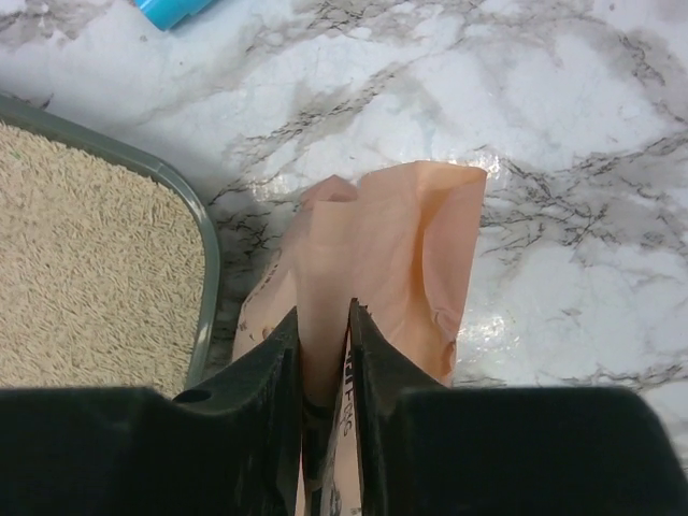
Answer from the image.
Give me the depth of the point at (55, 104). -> I'd say 10.7 in.
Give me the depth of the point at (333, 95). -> I'd say 10.7 in.
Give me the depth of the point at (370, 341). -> I'd say 4.2 in.
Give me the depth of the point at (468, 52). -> I'd say 10.4 in.
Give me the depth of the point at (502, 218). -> I'd say 11.0 in.
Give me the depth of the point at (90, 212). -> I'd say 10.9 in.
